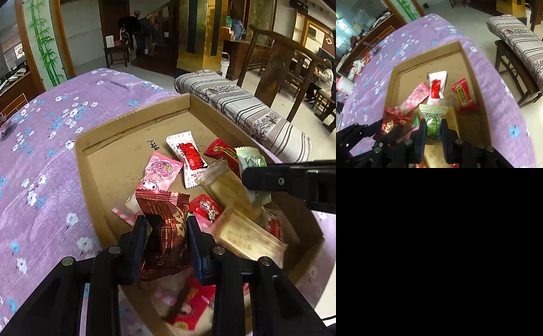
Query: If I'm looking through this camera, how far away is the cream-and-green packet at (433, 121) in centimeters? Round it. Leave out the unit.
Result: 11
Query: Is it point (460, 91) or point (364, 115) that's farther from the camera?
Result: point (364, 115)
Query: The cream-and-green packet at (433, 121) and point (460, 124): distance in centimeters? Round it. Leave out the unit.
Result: 8
